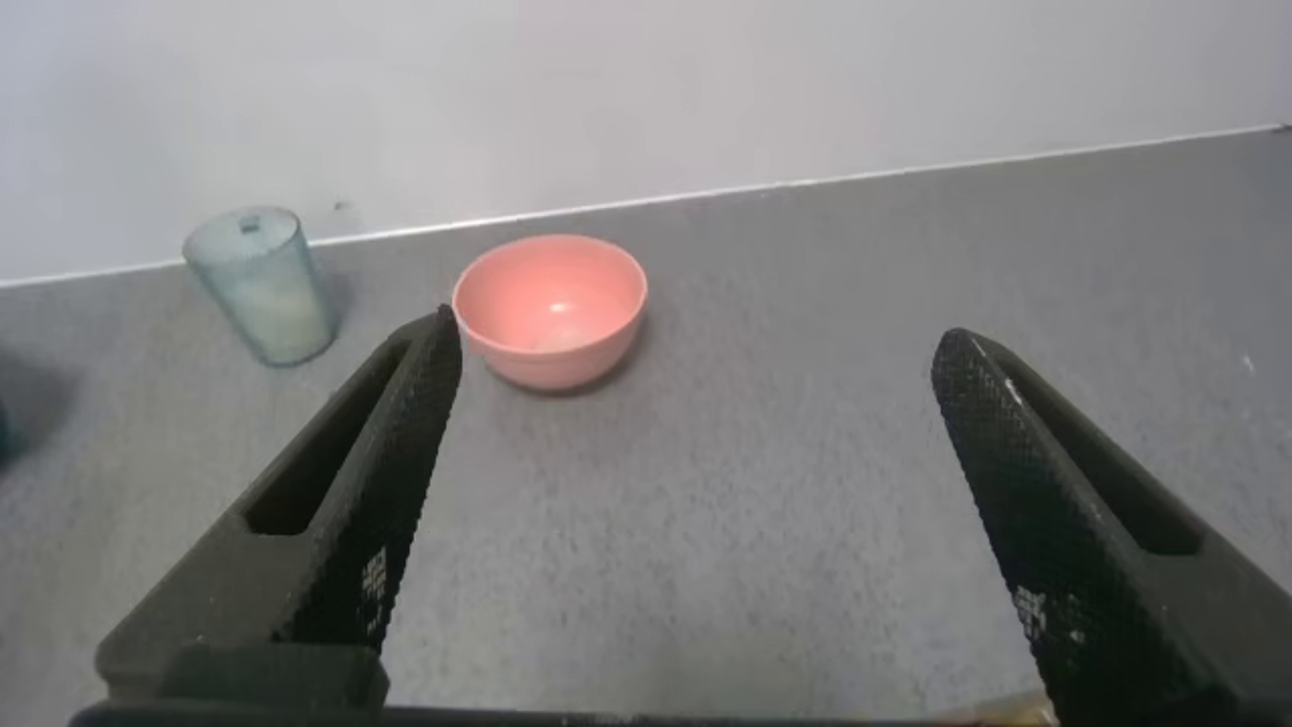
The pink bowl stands 7 centimetres high.
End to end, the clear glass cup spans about 13 centimetres.
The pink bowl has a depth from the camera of 57 centimetres.
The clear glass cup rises 11 centimetres from the tabletop.
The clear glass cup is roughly 8 centimetres across.
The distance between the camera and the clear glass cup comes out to 48 centimetres.
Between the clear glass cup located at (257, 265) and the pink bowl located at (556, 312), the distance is 23 centimetres.
